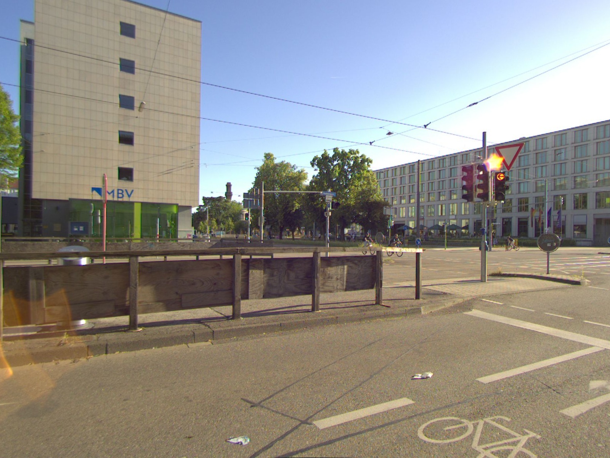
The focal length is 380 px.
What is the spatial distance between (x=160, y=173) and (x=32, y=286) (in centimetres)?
3548

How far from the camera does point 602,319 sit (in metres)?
6.58

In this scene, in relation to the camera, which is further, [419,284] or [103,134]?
[103,134]

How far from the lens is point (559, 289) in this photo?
9.69 m

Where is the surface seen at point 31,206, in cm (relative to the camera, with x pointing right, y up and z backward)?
(-3151, 246, -4412)

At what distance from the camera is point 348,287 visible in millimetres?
6868

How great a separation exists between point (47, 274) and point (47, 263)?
0.14 m

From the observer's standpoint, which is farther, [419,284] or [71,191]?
[71,191]

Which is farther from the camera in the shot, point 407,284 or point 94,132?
point 94,132

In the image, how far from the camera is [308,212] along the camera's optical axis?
239 ft

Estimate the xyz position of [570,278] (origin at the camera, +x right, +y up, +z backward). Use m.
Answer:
(8.20, -1.46, -11.38)

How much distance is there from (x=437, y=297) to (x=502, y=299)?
160cm

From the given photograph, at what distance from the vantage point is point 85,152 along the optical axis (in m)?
34.6

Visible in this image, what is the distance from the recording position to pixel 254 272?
596cm

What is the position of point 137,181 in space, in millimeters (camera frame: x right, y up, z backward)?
(-16133, 4451, -36719)

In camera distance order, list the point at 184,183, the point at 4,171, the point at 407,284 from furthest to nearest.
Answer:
1. the point at 184,183
2. the point at 4,171
3. the point at 407,284

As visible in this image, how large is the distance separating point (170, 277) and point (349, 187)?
55.8 metres

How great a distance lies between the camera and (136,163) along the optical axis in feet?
120

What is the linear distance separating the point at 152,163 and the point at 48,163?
27.8ft

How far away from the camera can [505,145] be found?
10.8 meters

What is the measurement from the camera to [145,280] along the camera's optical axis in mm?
5210

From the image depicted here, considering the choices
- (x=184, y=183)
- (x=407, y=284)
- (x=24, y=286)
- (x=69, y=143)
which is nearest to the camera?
(x=24, y=286)

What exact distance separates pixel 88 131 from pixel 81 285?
3550cm
